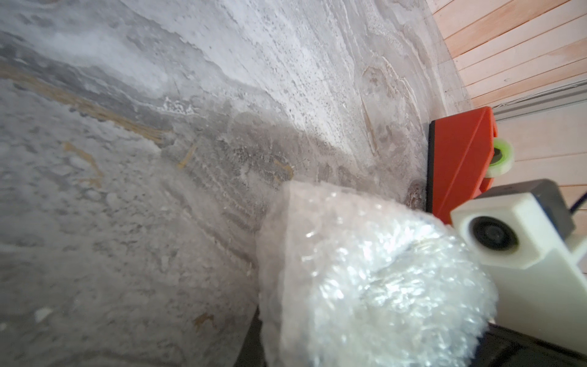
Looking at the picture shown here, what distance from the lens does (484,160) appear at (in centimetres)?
24.7

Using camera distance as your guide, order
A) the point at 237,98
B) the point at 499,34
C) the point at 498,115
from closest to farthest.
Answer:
the point at 237,98
the point at 499,34
the point at 498,115

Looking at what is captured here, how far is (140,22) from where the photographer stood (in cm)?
8.4

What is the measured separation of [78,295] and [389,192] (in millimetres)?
225

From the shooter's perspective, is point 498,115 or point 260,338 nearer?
point 260,338

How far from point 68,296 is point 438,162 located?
1.159 ft

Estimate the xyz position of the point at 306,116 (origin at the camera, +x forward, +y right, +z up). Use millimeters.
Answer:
(142, 13, 46)

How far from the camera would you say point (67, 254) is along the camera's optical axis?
67 millimetres

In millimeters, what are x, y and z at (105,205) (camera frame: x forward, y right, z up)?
(74, -66, -6)

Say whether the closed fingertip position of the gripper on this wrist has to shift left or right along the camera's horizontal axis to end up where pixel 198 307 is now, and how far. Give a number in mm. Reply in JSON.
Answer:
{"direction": "left", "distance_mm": 40}

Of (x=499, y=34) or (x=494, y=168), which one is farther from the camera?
(x=499, y=34)

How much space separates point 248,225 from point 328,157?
0.079 m

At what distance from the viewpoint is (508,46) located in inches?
16.44

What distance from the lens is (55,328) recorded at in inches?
2.53

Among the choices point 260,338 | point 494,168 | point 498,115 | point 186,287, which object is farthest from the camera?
point 498,115

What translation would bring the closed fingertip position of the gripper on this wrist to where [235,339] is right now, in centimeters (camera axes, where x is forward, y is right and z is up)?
(0.4, -2.6, -1.9)

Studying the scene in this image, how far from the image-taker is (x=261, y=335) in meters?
0.069

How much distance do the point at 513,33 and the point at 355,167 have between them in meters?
0.505

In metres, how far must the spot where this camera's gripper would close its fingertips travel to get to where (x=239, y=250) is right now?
0.033

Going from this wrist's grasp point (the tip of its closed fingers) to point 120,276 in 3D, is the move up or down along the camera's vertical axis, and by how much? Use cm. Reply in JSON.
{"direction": "up", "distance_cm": 2.0}

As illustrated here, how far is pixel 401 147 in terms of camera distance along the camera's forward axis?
23.7 cm

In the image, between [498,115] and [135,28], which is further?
[498,115]

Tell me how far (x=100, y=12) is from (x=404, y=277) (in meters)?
0.151

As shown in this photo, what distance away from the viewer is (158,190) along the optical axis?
84 millimetres

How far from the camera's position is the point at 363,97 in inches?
7.55

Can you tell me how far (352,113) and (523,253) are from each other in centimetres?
13.2

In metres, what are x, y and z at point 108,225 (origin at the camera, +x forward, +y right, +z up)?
(0.074, -0.065, -0.013)
